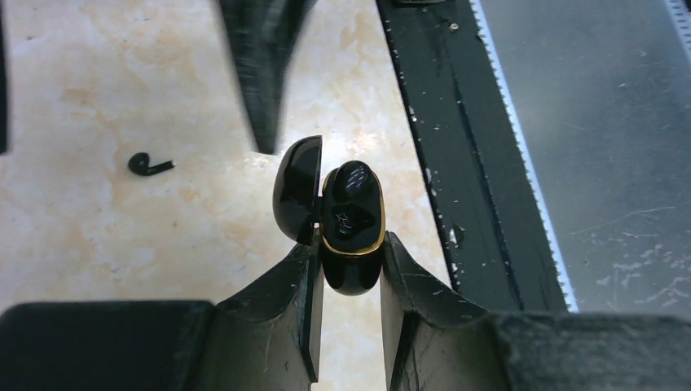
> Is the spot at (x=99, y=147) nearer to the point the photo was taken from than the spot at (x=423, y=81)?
Yes.
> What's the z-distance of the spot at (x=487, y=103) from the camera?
Approx. 38.0 cm.
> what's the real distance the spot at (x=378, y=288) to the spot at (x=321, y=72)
Approx. 20.8 cm.
